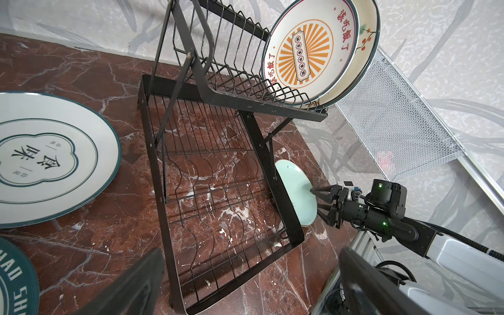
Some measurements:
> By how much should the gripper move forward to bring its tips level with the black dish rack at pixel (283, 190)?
around 30.4cm
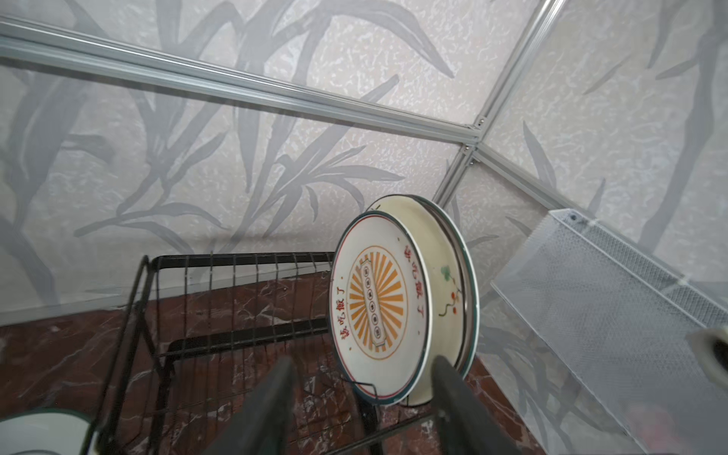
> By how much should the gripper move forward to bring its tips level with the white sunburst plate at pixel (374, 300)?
around 15.6cm
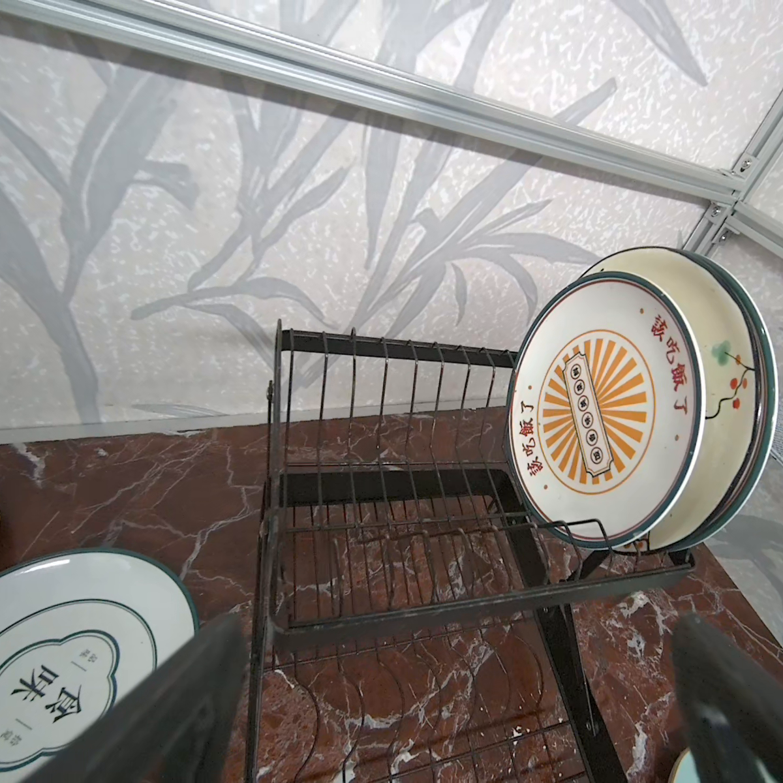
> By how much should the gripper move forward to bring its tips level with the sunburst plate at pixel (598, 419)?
around 21.1cm
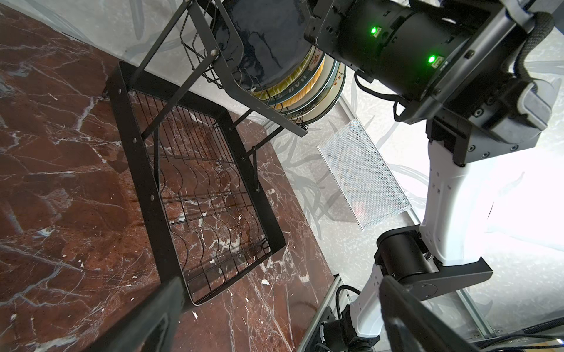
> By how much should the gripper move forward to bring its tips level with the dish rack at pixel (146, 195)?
around 18.9cm
